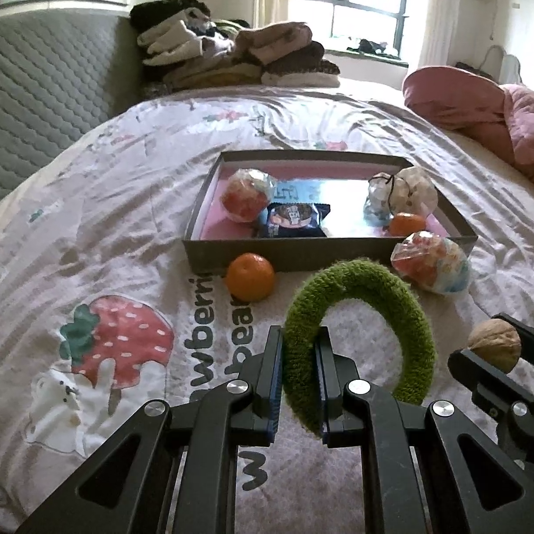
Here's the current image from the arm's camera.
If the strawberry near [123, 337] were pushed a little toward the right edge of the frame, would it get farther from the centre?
no
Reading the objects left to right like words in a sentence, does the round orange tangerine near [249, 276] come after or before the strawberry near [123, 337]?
after
